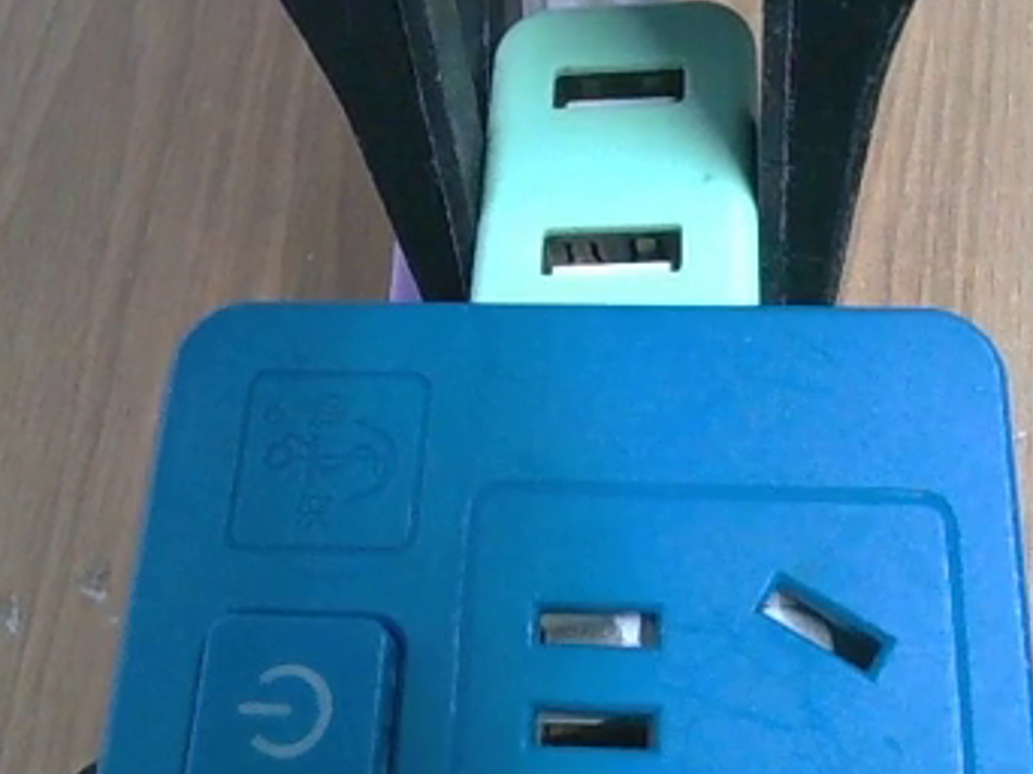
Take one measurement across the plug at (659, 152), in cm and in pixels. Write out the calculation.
Actual size: about 2.4 cm
Opposite edges: (487, 152), (753, 152)
Size in the image = 753 - 487 = 266 px
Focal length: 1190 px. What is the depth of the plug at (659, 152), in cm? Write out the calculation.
Depth = focal length * actual size / size in the image = 1190 * 2.4 / 266 = 10.7 cm
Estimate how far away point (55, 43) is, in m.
0.227
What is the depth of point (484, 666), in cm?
7.5
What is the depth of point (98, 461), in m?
0.193
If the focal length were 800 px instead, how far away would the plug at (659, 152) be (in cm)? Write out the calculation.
Depth = focal length * actual size / size in the image = 800 * 2.4 / 266 = 7.2 cm
